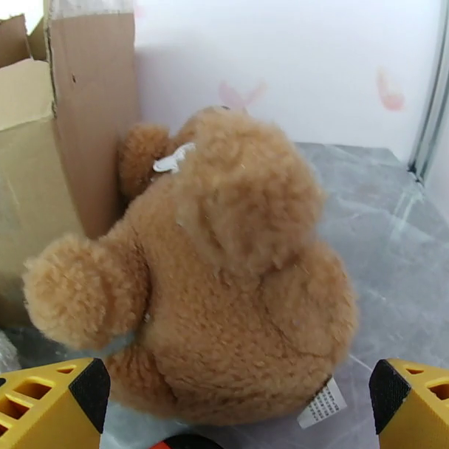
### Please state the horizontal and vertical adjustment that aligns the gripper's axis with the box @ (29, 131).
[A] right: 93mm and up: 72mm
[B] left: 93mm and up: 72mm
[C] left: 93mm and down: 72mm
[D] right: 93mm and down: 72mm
B

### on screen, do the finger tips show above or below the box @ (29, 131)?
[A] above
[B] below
B

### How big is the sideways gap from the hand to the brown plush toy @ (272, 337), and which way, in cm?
Right: 1.1cm.

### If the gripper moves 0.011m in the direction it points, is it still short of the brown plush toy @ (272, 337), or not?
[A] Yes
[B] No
A

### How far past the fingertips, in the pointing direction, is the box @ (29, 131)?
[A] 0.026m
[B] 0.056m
B

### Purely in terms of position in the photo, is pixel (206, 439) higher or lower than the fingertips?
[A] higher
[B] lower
B

